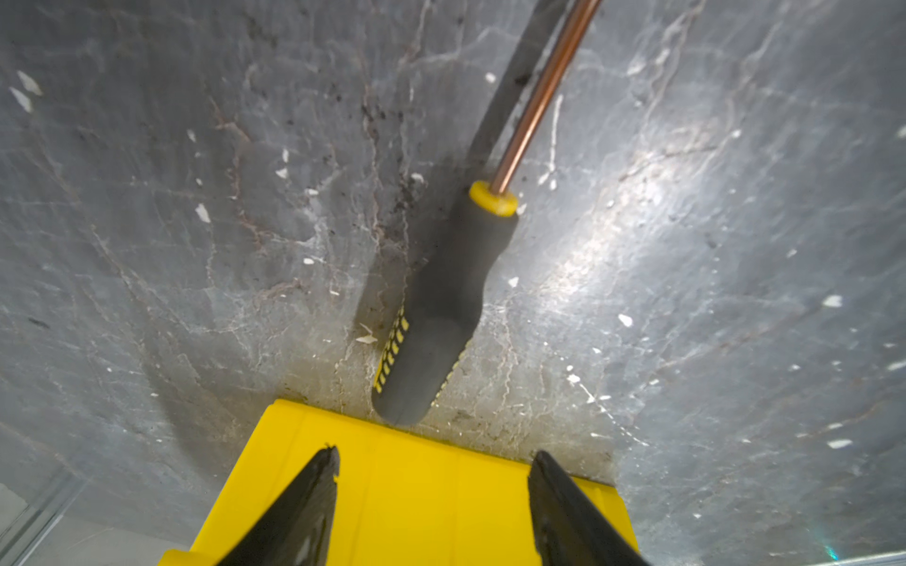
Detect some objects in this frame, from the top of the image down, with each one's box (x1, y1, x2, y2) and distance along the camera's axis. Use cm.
black and yellow screwdriver: [371, 0, 600, 425], 9.7 cm
yellow plastic box: [159, 400, 638, 566], 16.1 cm

